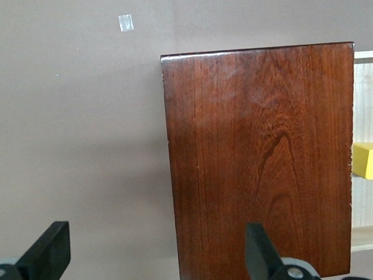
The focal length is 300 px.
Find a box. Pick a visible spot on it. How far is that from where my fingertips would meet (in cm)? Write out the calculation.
Where the fingertips would meet: pixel (158, 229), depth ≈ 16.4 cm
Box: pixel (260, 160), depth ≈ 40.8 cm
Ahead = object depth − fingertip depth = 40.8 − 16.4 = 24.4 cm
Right of the fingertips ≈ 12.3 cm
Down from the fingertips ≈ -0.2 cm
Straight-line distance = √(ahead² + right² + down²) = √(24.4² + 12.3² + (-0.2)²) = 27.3 cm
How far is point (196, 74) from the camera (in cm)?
38.3
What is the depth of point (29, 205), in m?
0.612
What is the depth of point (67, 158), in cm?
60.2
